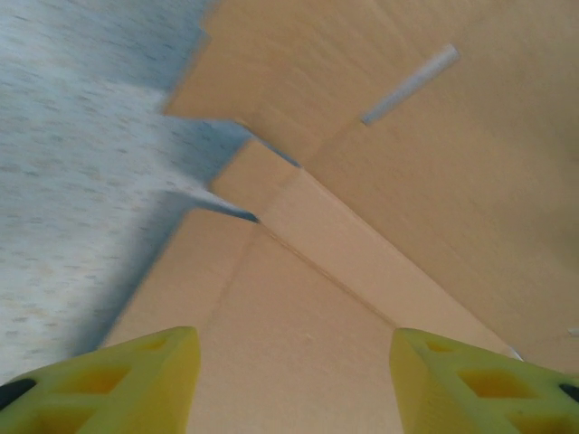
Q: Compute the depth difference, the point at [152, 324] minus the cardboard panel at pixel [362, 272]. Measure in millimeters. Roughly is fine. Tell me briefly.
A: Looks like -83 mm.
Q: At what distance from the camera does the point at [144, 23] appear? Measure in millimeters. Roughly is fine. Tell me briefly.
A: About 259 mm.
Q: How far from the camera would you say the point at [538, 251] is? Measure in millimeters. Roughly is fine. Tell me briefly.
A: That's 252 mm.
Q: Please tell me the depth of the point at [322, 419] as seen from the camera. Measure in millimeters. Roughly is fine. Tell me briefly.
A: Its depth is about 250 mm.
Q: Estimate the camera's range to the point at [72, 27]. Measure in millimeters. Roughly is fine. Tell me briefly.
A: Roughly 229 mm from the viewpoint.
